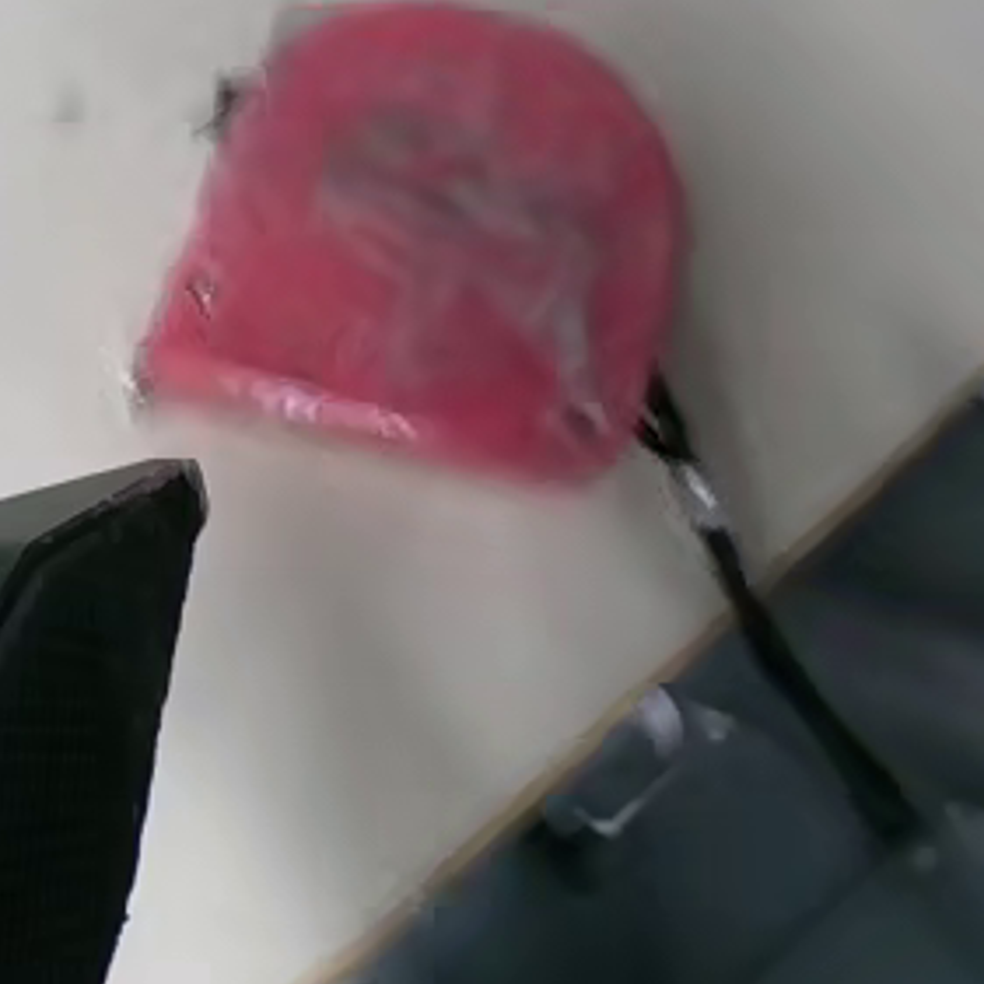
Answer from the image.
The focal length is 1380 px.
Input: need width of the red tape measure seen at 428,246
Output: Around 0.057 meters, I'd say.
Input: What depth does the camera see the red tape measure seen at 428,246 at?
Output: Depth: 0.162 meters.
